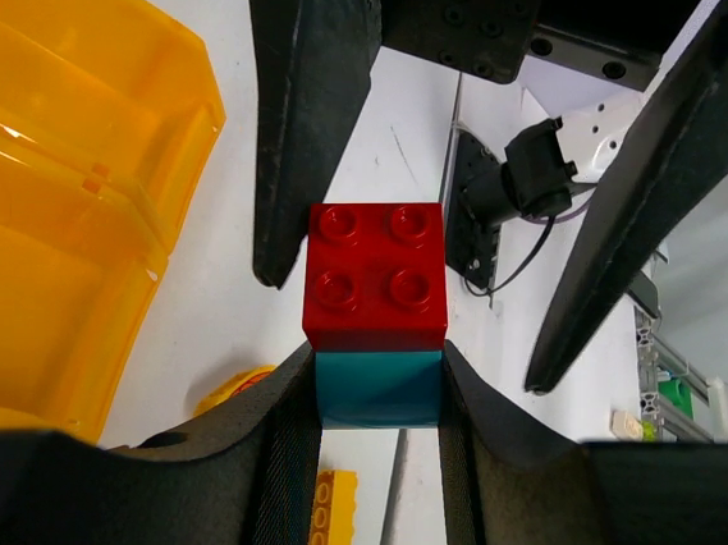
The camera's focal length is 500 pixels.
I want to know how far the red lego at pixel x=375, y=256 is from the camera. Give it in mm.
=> Around 112 mm
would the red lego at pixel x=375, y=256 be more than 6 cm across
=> Nope
